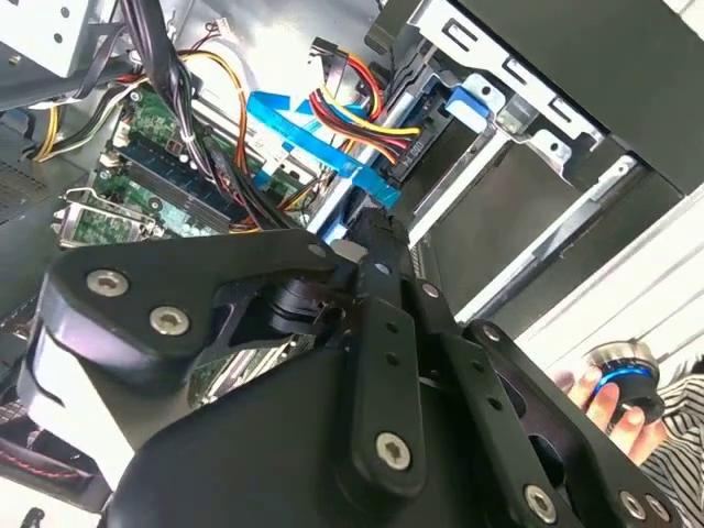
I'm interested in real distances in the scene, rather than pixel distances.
Input: how far between the spot at column 528, row 288 and the spot at column 356, row 68
Output: Approximately 12.9cm
Input: Could you estimate how far the spot at column 586, row 23 is from the camera?
Output: Approximately 13.7cm
Input: How far apart are the spot at column 285, row 435 and the spot at column 187, row 154 in real space, point to point?
Output: Approximately 30.2cm
Input: what is distance of the spot at column 187, row 154 to the camera
Output: Approximately 32.5cm
Input: Is it the spot at column 356, row 68 or the spot at column 46, row 201 that's farther from the camera?
Output: The spot at column 46, row 201
Input: Could you check which is nearer to the camera, the spot at column 673, row 55 or the spot at column 285, row 435?
Output: The spot at column 285, row 435
